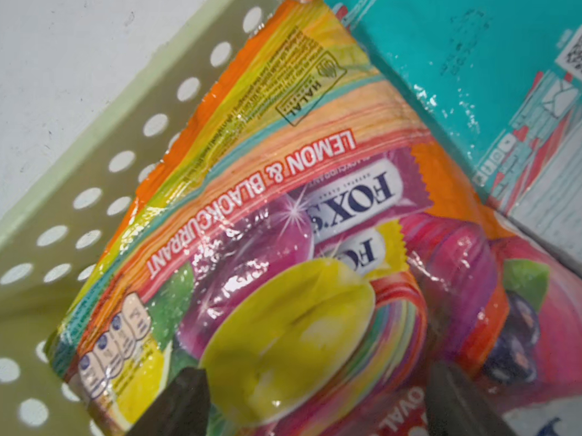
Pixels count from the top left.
**gripper cam: up or down to line up with the pale green basket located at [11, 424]?**
down

**Determine the left-right offset of the pale green basket from the fingertips. I need it in centimetres. Use signs: + is left.**
8.2

**What depth does the camera see the pale green basket at, in centimetres?**
10.0

